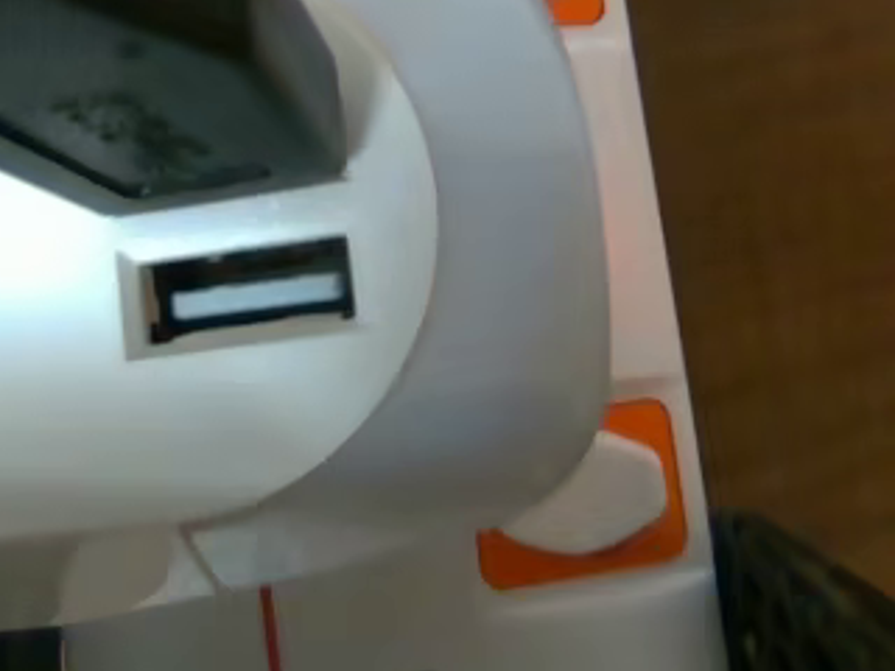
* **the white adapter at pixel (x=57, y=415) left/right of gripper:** left
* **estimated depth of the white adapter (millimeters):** 60
